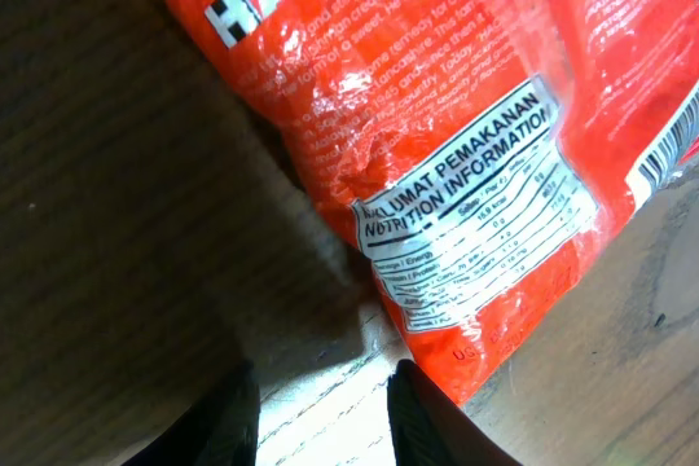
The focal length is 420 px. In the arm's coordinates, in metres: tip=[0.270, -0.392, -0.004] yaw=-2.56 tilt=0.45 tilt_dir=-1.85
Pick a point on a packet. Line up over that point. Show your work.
Packet: at (489, 122)
Where the gripper would land: (308, 371)
Gap right in the image: about 0.023 m
Gap up in the image: about 0.057 m
Image right, in the arm's axes = (cos(yaw), sin(yaw)) = (cos(-2.56), sin(-2.56)) = (-0.836, -0.549)
Image up, in the arm's axes = (-sin(yaw), cos(yaw)) = (0.549, -0.836)
Move = gap right * image right + gap up * image up = 0.023 * (-0.836, -0.549) + 0.057 * (0.549, -0.836) = (0.012, -0.060) m
Target = tip + move = (0.270, -0.392) + (0.012, -0.060) = (0.282, -0.452) m
Length of the move = sqrt(0.012^2 + (-0.060)^2) = 0.061 m
Lined up before the move (within 0.02 m)? 0.061 >= 0.02, so no
